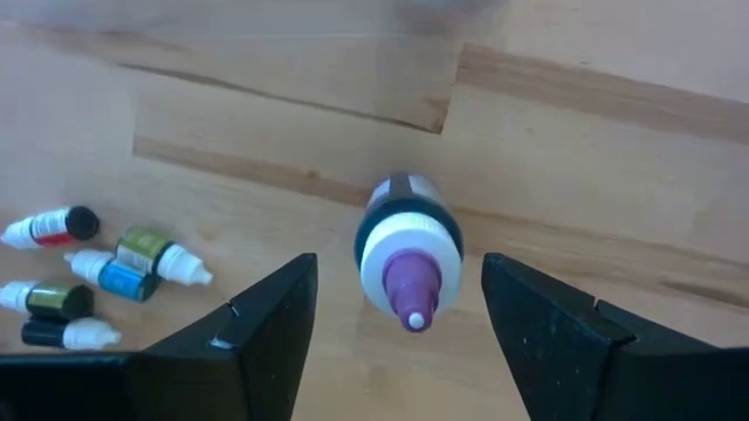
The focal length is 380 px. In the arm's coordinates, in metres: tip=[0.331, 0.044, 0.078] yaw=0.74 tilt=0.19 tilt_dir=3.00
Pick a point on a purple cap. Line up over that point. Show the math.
Purple cap: at (412, 257)
Spot straight below the gripper: (410, 275)
Gap right in the picture: about 0.001 m
Gap up in the picture: about 0.010 m
Picture right, in the arm's axes = (cos(yaw), sin(yaw)) = (cos(0.74), sin(0.74)) = (0.738, 0.674)
Picture up, in the arm's axes = (-sin(yaw), cos(yaw)) = (-0.674, 0.738)
Move = gap right * picture right + gap up * picture up = 0.001 * (0.738, 0.674) + 0.010 * (-0.674, 0.738) = (-0.006, 0.008) m
Target = tip + move = (0.331, 0.044) + (-0.006, 0.008) = (0.325, 0.052) m
Distance to move = sqrt((-0.006)^2 + 0.008^2) = 0.010 m
Lined up to begin with (within 0.02 m)? 0.010 < 0.02, so yes
